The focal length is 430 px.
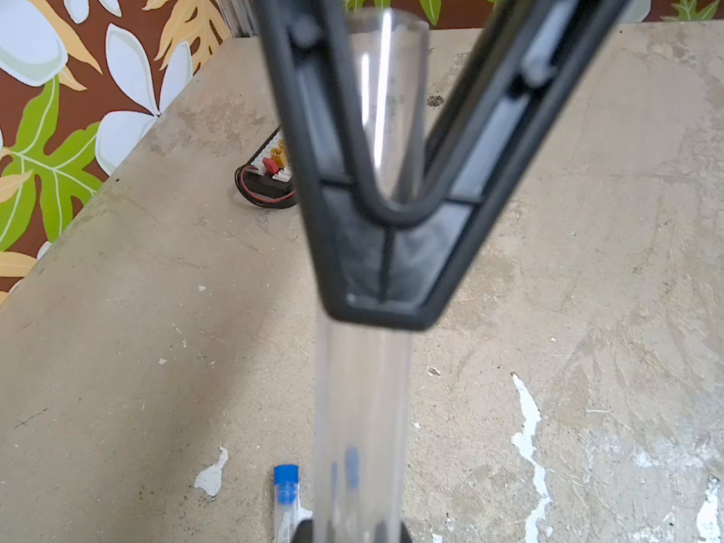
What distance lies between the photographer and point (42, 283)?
444mm

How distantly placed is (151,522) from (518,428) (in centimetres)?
25.0

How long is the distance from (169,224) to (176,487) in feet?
0.862

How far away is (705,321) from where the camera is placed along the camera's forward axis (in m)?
0.286

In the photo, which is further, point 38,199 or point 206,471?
point 38,199

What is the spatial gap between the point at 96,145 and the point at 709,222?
63.3cm

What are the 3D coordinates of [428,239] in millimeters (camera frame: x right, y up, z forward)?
(8, 3, 53)

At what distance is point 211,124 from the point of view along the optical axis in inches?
21.79

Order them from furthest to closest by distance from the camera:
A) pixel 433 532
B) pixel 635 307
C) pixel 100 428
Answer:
pixel 100 428 → pixel 635 307 → pixel 433 532

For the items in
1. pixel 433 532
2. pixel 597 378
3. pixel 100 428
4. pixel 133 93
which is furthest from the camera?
pixel 133 93

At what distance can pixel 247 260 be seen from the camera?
0.402 m

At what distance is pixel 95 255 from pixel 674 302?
0.521 metres

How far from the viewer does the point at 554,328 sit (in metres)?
0.303

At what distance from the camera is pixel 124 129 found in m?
0.569

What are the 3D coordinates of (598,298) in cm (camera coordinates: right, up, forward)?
(16.7, -1.9, 31.0)

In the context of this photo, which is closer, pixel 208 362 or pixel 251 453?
pixel 251 453

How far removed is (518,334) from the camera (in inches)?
12.04

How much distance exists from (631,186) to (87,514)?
47.8cm

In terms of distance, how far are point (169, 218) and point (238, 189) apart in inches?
3.11

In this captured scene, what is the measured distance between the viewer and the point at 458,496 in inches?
9.91

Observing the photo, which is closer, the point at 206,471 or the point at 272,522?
the point at 272,522

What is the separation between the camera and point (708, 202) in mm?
339

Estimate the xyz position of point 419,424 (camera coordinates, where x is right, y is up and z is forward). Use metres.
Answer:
(0.038, -0.096, 0.282)
